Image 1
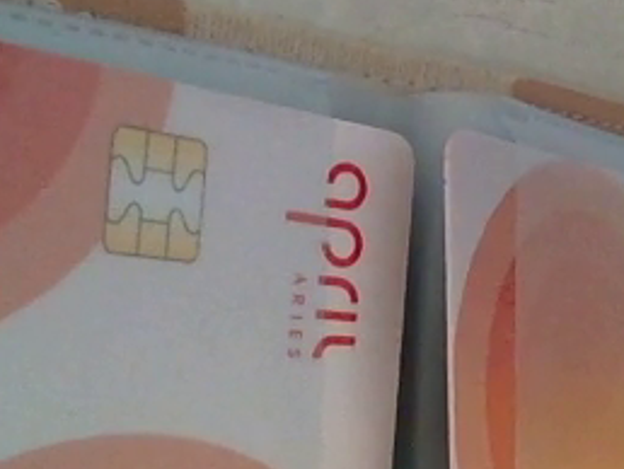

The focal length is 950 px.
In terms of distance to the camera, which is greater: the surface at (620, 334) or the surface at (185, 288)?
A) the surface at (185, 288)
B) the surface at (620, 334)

B) the surface at (620, 334)

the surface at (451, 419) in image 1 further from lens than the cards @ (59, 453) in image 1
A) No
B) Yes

B) Yes

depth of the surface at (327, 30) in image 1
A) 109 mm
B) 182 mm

A) 109 mm

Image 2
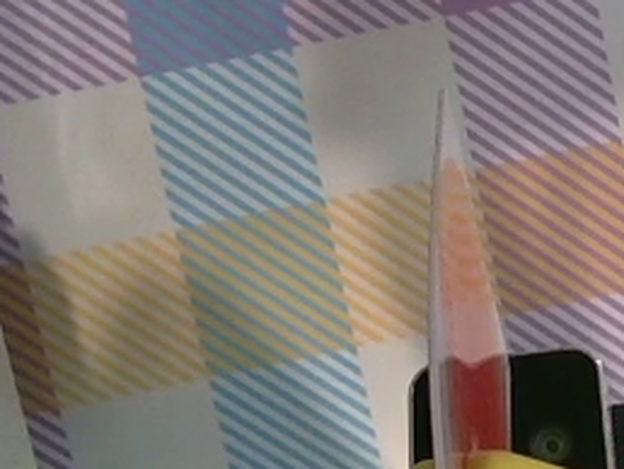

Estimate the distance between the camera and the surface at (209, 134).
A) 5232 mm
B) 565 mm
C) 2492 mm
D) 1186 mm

B) 565 mm

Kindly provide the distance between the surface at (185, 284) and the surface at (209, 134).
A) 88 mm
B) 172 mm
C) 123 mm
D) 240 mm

A) 88 mm

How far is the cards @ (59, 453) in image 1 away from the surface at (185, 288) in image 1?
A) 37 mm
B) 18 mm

B) 18 mm

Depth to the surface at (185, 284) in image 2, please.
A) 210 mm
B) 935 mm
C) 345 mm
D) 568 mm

D) 568 mm

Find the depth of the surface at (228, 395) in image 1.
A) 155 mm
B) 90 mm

B) 90 mm

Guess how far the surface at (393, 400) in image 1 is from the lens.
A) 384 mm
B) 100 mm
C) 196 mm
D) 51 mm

B) 100 mm

